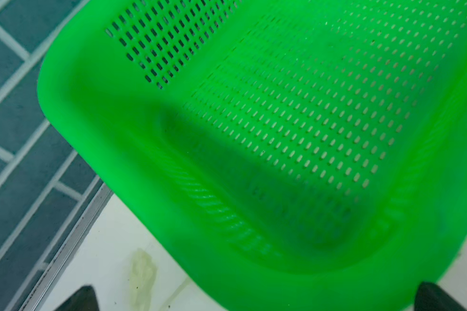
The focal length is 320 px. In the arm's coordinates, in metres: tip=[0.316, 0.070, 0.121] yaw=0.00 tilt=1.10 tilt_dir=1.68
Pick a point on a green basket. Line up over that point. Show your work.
Green basket: pixel (290, 83)
Where the gripper would land: (262, 304)
Offset right in the picture ≈ 0.009 m
Offset up in the picture ≈ 0.167 m
Picture right, in the arm's axes = (cos(yaw), sin(yaw)) = (cos(0.00), sin(0.00)) = (1.000, 0.000)
Picture up, in the arm's axes = (-sin(yaw), cos(yaw)) = (0.000, 1.000)
Move = offset right × picture right + offset up × picture up = 0.009 × (1.000, 0.000) + 0.167 × (0.000, 1.000) = (0.009, 0.167) m
New position = tip + move = (0.316, 0.070) + (0.009, 0.167) = (0.325, 0.237) m
Length of the move = √(0.009² + 0.167²) = 0.167 m
Already lined up (within 0.02 m)? 0.167 ≥ 0.02, so no
